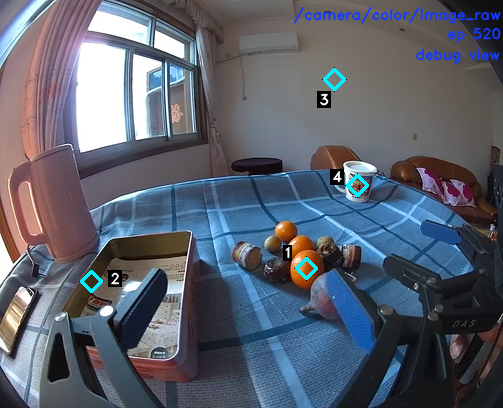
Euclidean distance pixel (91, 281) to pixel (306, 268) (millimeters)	278
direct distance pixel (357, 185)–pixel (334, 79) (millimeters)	2364
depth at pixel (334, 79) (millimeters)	1850
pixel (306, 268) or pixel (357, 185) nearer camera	pixel (306, 268)
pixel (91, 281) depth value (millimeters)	186
